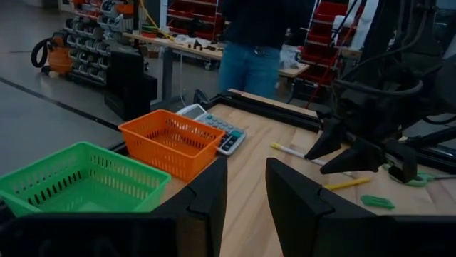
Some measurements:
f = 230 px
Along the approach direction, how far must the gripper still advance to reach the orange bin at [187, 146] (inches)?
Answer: 12.6 in.
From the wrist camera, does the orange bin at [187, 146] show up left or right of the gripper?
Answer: Left.
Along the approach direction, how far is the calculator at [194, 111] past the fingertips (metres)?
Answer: 0.416 m.
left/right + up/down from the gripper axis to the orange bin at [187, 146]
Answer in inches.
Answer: 3.7 in to the left and 5.1 in down.
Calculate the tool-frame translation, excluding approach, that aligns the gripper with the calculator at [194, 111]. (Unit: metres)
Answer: 0.093 m to the left and 0.085 m down.
